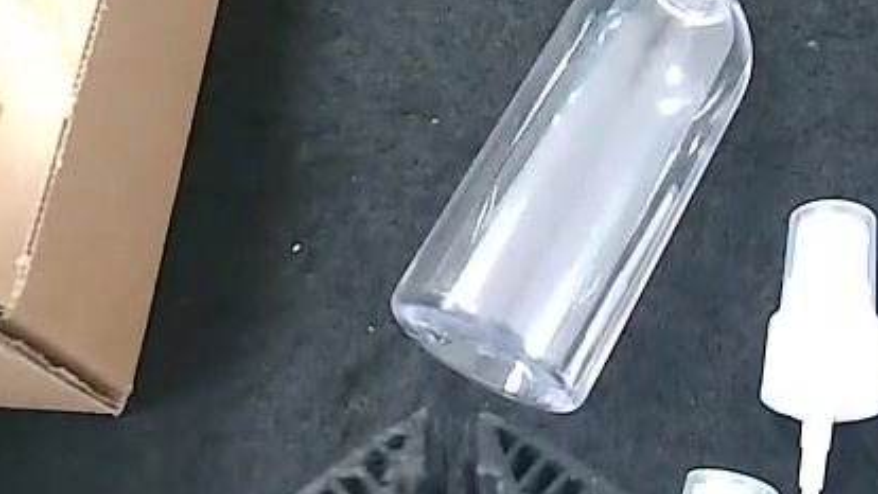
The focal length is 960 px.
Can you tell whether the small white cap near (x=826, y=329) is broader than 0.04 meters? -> No.
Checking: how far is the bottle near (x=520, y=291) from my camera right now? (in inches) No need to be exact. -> Roughly 7 inches.
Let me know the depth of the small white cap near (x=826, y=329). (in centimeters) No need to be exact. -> Roughly 19 centimeters.
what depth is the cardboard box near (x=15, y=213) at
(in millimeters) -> Roughly 230 millimeters.
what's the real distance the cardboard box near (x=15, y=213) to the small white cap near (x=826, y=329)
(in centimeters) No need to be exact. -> Roughly 19 centimeters.
